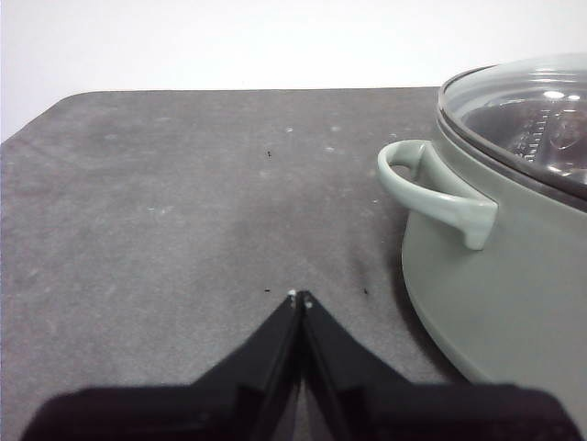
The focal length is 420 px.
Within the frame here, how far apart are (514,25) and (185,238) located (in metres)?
0.70

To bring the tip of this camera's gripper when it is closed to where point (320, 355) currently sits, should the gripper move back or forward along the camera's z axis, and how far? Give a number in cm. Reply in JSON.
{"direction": "back", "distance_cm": 4.3}

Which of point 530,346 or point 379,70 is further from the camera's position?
point 379,70

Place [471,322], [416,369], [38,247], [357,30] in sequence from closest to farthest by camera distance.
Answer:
1. [471,322]
2. [416,369]
3. [38,247]
4. [357,30]

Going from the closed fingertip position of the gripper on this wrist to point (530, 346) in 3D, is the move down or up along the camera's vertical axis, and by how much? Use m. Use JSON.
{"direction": "down", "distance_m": 0.029}

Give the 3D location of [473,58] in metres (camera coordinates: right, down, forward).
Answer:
(0.313, -0.294, 0.757)

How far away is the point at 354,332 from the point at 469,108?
0.543ft

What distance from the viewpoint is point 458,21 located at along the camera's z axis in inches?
28.44

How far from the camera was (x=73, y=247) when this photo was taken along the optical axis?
355mm

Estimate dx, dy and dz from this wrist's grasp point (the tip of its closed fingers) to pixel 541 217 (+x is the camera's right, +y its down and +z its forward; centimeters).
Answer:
(9.8, -2.8, 3.8)

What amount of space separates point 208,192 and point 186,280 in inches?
5.41

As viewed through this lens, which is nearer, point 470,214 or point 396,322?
point 470,214

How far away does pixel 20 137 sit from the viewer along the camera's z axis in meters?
0.56

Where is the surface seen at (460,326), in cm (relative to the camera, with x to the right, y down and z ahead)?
(8.4, 5.5, 22.0)

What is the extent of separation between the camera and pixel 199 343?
0.27 meters

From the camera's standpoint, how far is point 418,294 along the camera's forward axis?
0.25m

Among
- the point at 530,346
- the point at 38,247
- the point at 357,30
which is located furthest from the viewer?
the point at 357,30

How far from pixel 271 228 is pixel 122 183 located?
18.7cm

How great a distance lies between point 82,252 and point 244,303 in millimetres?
155

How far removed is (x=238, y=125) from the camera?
0.60 meters

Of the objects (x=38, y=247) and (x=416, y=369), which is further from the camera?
(x=38, y=247)

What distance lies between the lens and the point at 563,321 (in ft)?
0.56

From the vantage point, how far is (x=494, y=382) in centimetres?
20.7

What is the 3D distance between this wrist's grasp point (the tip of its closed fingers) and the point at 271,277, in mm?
193

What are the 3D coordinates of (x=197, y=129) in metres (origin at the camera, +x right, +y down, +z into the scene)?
(-0.145, -0.130, 0.587)

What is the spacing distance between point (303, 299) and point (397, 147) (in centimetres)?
13.7

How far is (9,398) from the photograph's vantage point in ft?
0.78
